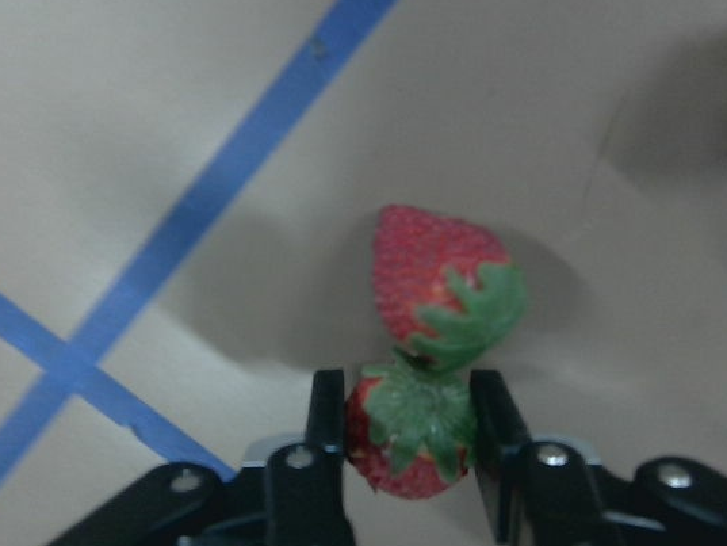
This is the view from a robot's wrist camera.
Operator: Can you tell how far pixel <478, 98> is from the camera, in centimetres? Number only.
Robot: 14.4
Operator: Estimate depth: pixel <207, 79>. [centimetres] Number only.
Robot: 14.2
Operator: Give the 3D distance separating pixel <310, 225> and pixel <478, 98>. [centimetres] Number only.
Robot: 4.9
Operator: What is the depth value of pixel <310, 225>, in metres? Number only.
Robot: 0.152
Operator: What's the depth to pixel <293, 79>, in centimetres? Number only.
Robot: 14.2
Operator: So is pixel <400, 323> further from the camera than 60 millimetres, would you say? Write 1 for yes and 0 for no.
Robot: 1
